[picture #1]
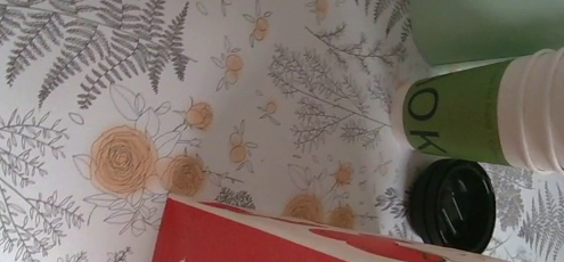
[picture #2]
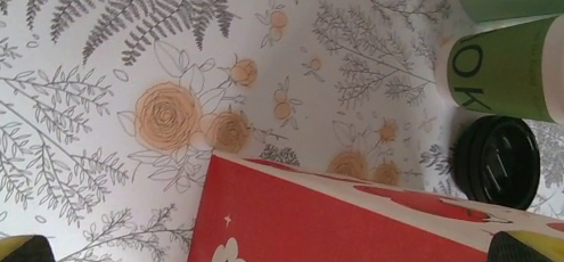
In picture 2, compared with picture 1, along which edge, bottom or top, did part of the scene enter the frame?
bottom
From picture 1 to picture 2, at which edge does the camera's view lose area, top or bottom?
top
